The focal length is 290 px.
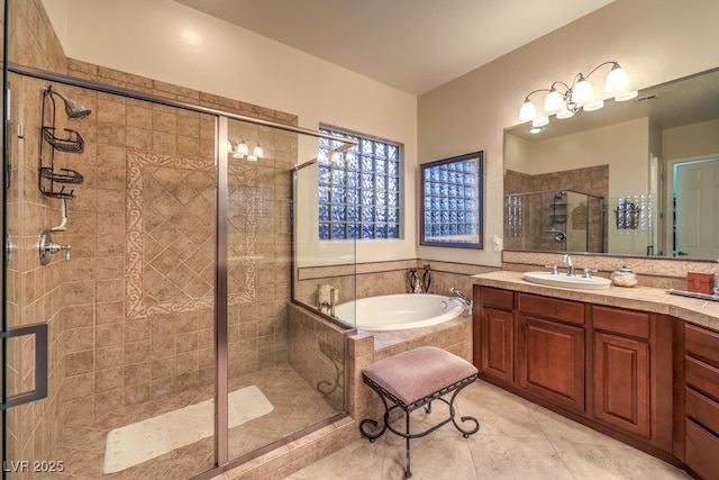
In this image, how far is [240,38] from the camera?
2439 millimetres

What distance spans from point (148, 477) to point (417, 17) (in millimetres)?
3442

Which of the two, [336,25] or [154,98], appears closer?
[154,98]

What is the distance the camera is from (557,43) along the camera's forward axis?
94.7 inches

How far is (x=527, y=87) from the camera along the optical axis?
8.54 ft

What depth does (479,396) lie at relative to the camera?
2246 millimetres

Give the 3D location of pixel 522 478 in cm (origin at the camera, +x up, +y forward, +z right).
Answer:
(-123, 149, 85)

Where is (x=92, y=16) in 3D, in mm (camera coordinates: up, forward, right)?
(1483, 1904, -1770)

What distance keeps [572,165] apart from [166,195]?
3225 mm

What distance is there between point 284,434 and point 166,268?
1457 millimetres

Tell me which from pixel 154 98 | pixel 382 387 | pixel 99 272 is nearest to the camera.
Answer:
pixel 154 98

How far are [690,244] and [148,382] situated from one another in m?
3.82

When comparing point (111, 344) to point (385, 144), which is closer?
point (111, 344)

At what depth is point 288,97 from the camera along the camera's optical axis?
8.82 feet

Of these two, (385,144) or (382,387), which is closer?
(382,387)

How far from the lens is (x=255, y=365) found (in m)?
2.32

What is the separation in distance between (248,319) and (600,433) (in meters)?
2.58

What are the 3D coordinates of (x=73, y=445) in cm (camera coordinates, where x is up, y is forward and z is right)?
(-120, 167, -167)

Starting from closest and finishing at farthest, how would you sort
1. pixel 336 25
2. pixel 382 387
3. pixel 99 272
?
pixel 382 387
pixel 99 272
pixel 336 25

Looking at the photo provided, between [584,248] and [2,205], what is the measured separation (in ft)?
10.3

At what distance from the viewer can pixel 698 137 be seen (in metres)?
1.83

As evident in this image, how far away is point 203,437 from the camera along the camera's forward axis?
5.68ft

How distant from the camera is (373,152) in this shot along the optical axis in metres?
3.46
